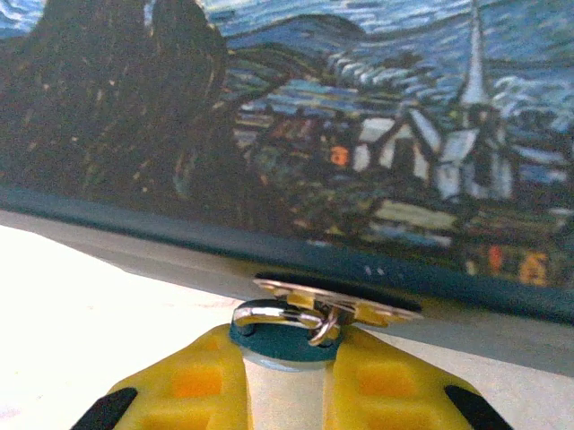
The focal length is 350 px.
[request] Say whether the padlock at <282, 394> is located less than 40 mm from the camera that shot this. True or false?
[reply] false
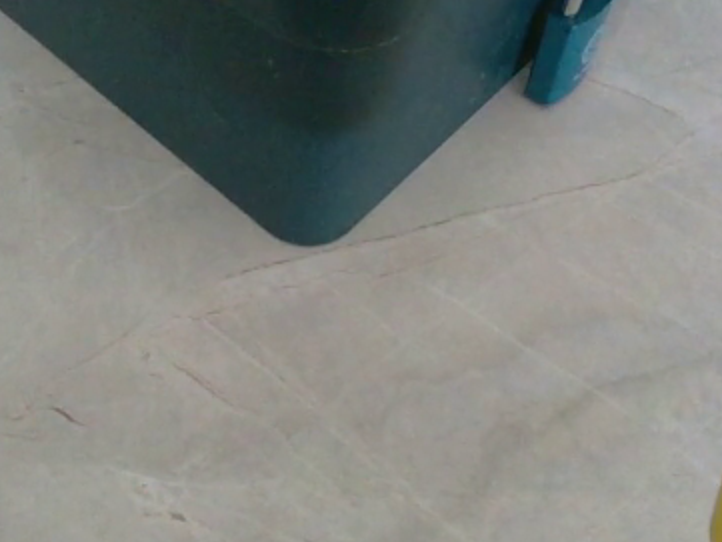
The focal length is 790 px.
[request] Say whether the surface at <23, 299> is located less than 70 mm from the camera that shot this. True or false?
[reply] false
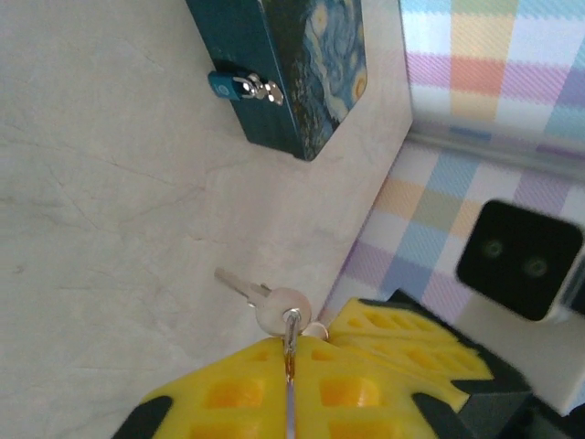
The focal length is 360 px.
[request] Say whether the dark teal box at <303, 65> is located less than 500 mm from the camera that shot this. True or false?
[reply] true
